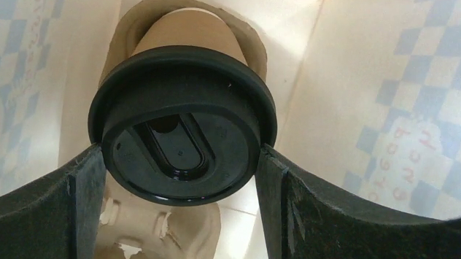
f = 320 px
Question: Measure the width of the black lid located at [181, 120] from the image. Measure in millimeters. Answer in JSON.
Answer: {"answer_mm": 78}

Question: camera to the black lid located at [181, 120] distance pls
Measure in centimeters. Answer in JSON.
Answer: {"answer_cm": 14.0}

